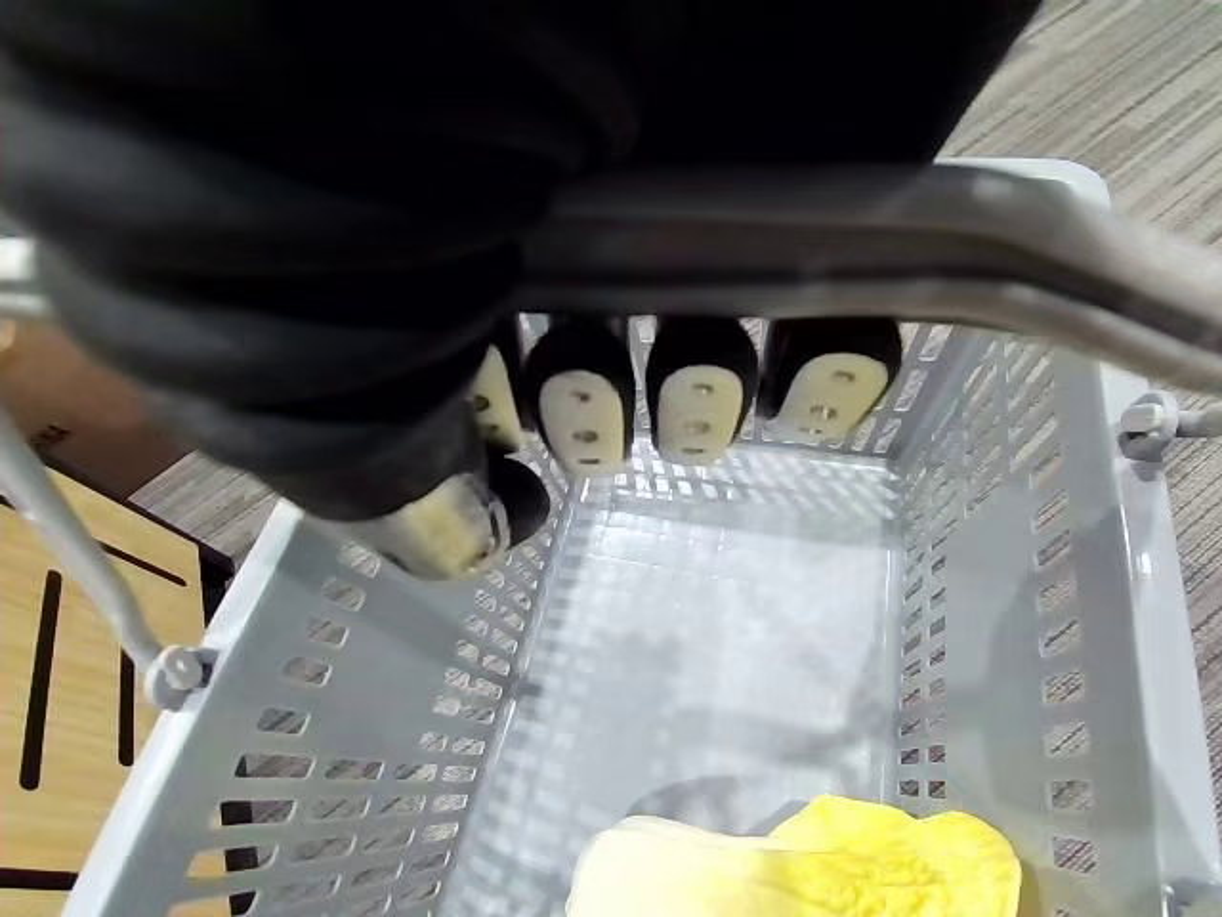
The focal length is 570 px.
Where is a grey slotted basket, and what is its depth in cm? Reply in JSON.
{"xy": [697, 650], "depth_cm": 35.2}
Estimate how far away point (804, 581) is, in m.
0.356
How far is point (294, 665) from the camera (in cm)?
20.1
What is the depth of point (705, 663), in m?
0.347
